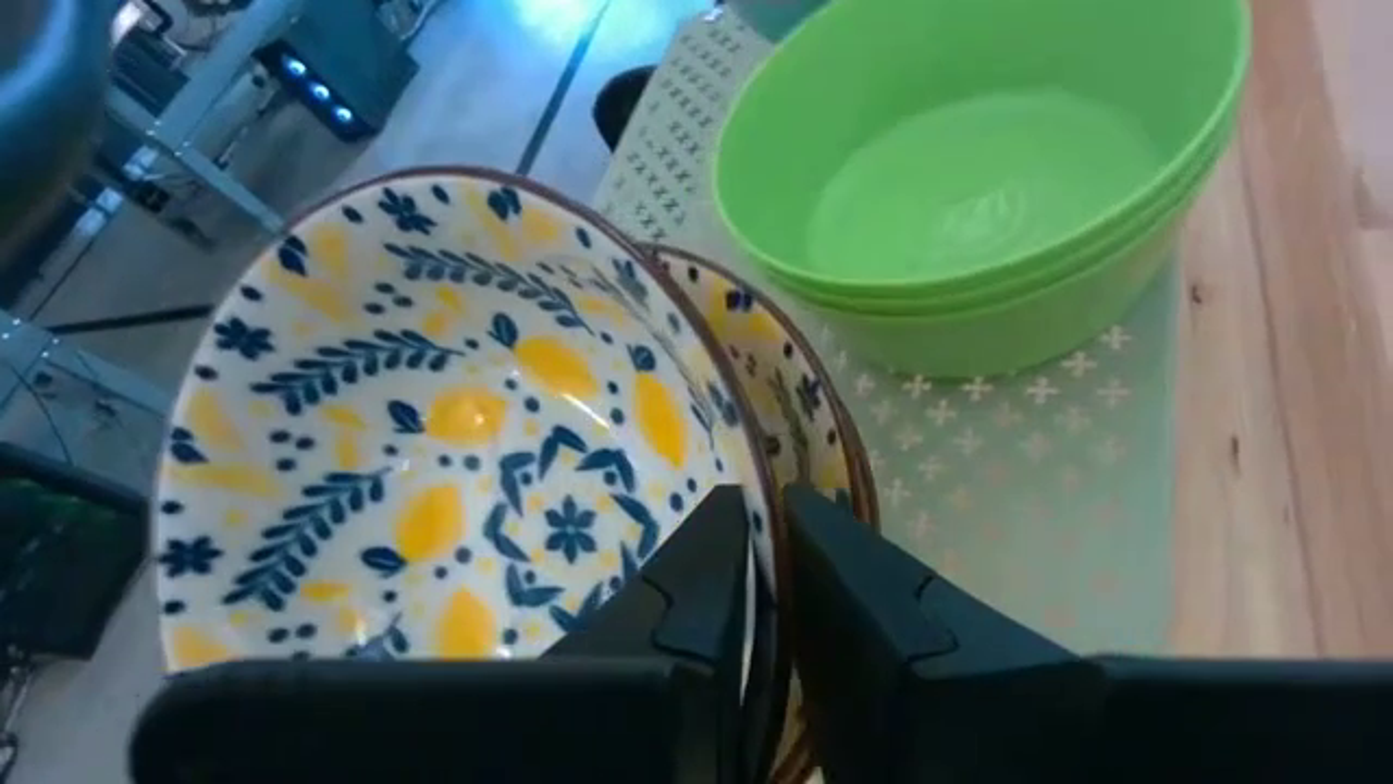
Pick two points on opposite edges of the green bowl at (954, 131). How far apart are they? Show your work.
Real size ~ 11.1 cm
Edges: (719, 149), (1204, 149)
Size in the image = 1204 - 719 = 485 px
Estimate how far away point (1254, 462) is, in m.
0.268
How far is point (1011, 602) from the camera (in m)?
0.157
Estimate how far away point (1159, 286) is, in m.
0.179
